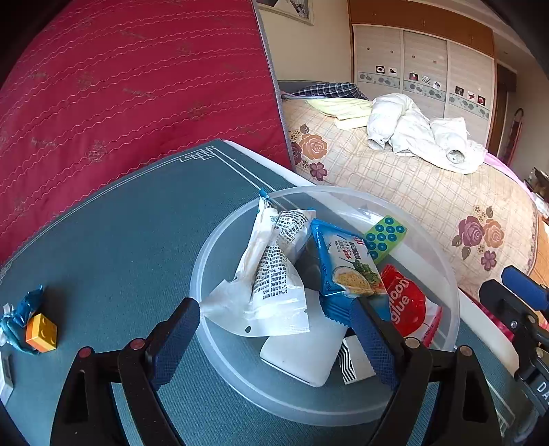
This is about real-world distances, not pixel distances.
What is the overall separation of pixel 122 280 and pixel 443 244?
94.0 cm

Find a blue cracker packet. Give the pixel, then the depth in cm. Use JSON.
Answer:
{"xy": [346, 264], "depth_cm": 14.3}

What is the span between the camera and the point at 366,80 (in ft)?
7.71

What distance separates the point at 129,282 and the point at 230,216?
5.23 inches

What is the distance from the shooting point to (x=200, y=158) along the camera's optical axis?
39.2cm

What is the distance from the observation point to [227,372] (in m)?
0.10

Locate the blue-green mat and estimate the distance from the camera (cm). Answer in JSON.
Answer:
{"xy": [120, 223], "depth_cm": 25.8}

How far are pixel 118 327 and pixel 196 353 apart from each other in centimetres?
9.0

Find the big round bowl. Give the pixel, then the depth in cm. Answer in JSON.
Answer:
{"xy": [443, 261], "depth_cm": 15.3}

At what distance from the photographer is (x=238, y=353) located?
12.3cm

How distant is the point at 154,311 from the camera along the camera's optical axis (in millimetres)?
165

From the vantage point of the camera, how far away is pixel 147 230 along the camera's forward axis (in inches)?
9.60

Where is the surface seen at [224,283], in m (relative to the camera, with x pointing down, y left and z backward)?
(0.026, 0.032, -0.130)

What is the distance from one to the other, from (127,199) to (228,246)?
0.861 ft

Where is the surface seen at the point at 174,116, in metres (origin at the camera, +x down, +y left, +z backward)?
(-0.351, 0.283, -0.469)

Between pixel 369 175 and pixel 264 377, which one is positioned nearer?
pixel 264 377

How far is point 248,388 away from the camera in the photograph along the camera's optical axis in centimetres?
9.7

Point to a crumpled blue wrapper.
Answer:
[21,309]

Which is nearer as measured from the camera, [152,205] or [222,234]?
[222,234]

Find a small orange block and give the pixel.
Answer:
(41,334)

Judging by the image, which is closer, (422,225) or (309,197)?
(309,197)

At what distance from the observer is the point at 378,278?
0.14m
